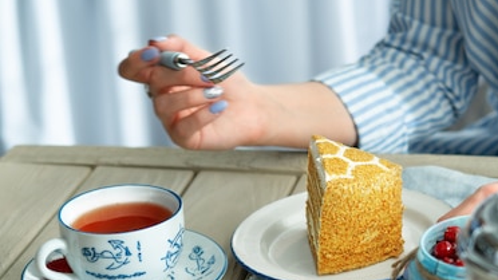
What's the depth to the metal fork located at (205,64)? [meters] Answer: 1.498 meters.
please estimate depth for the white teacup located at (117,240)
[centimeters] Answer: 127.1 centimeters.
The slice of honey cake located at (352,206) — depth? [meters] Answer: 1.318 meters.
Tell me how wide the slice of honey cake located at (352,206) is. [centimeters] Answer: 7.5 centimeters.
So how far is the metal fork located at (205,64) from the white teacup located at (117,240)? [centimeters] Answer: 27.6 centimeters.
